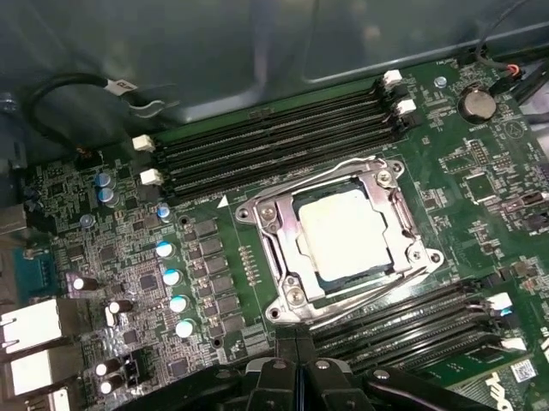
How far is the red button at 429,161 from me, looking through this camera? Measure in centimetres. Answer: I don't see a red button.
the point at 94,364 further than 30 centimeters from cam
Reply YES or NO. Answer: NO
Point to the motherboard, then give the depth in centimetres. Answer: 112,258, 17.9 centimeters
